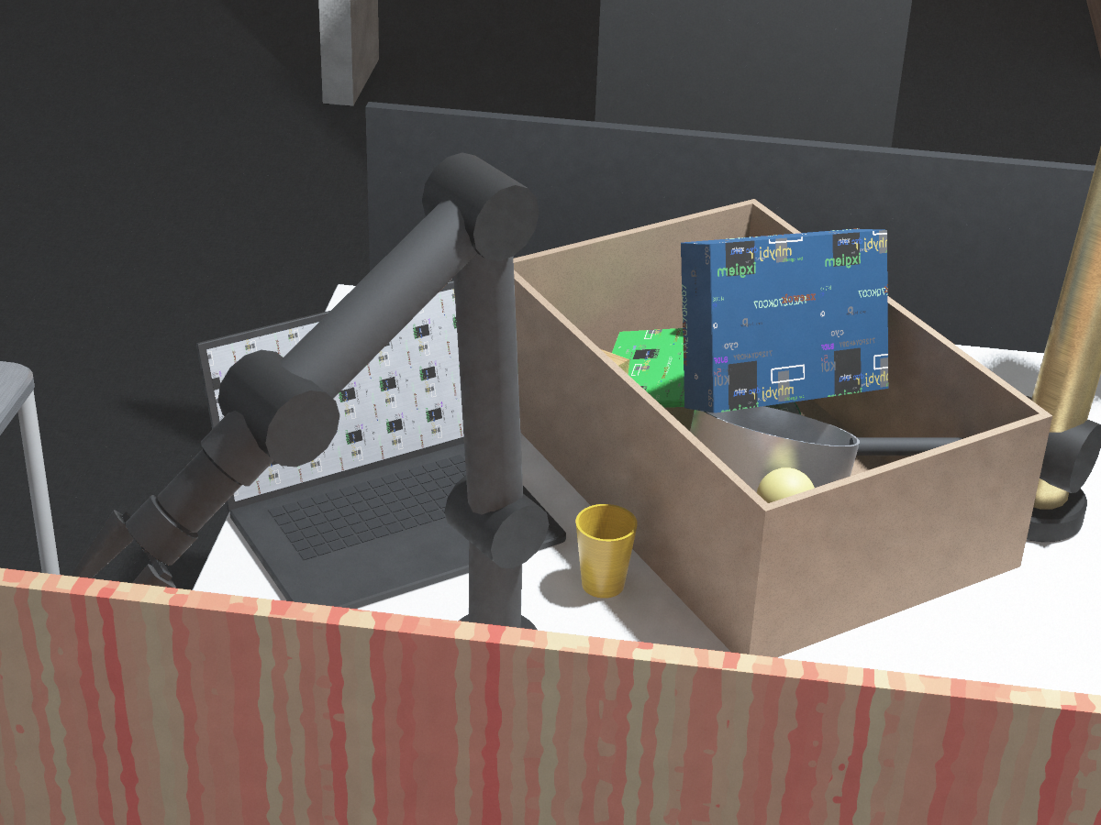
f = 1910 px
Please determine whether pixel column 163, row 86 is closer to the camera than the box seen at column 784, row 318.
No

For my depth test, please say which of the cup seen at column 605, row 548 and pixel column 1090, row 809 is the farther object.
I think the cup seen at column 605, row 548.

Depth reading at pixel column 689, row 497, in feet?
Roughly 7.1 feet.

